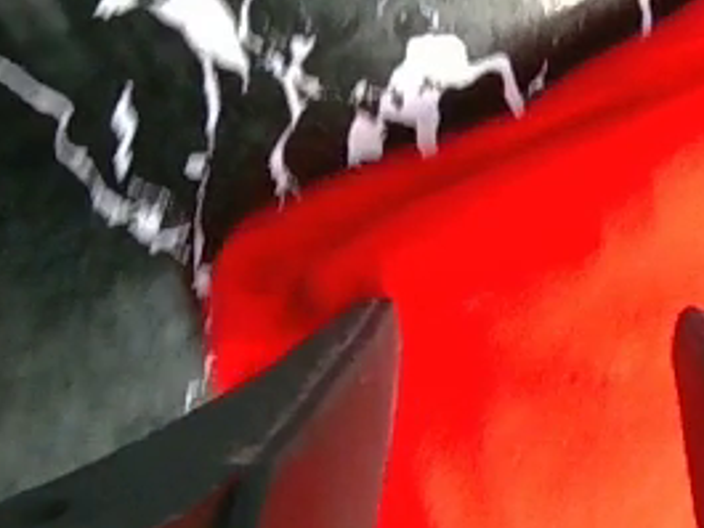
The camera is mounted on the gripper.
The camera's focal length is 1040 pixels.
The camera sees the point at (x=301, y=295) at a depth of 156 millimeters.
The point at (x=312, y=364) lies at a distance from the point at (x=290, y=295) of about 41 millimeters.
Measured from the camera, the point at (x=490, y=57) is 163 millimeters away.
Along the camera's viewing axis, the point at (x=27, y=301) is 153 millimeters out.
